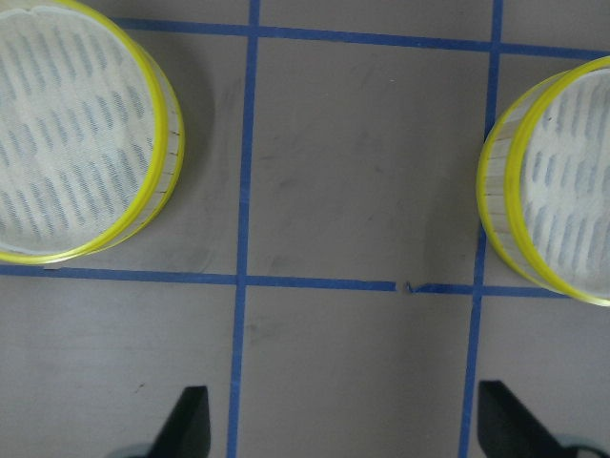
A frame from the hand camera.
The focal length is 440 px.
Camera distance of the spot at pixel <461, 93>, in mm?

433 mm.

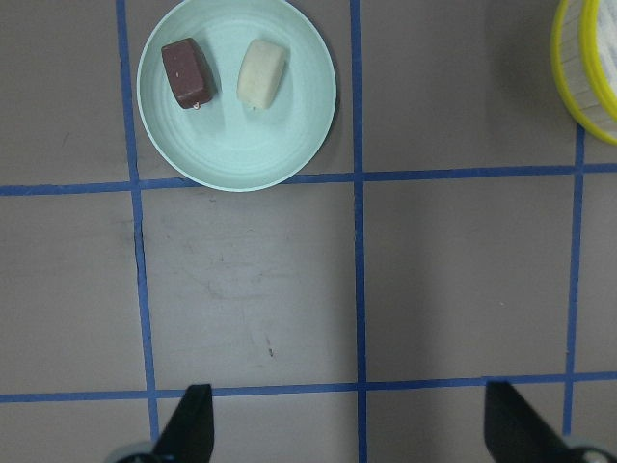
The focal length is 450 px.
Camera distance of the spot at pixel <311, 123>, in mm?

465 mm.

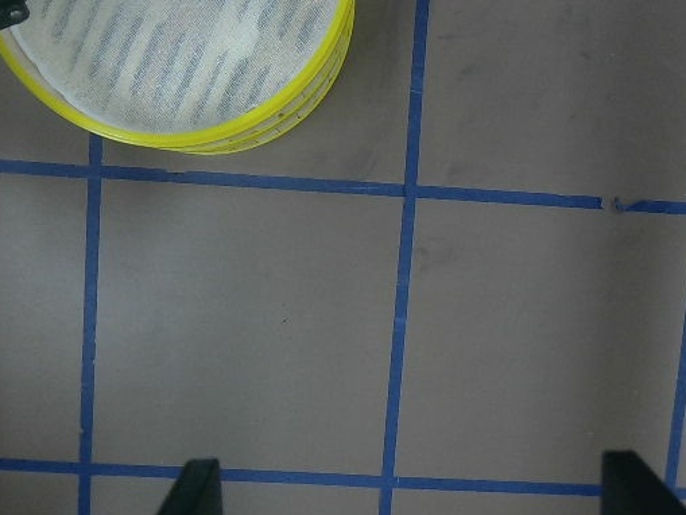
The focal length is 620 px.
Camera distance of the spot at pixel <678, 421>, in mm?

516 mm.

